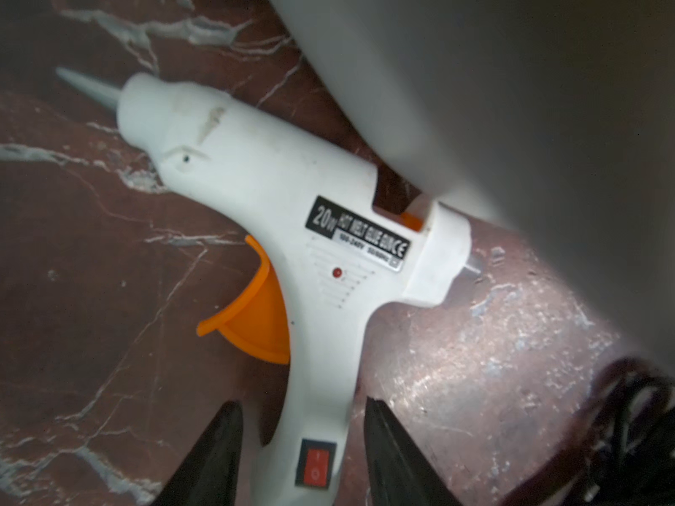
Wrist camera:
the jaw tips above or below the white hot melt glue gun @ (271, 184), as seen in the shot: below
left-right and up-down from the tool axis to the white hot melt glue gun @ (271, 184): 0.8 centimetres left and 6.9 centimetres up
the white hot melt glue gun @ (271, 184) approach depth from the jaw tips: 1.3 centimetres
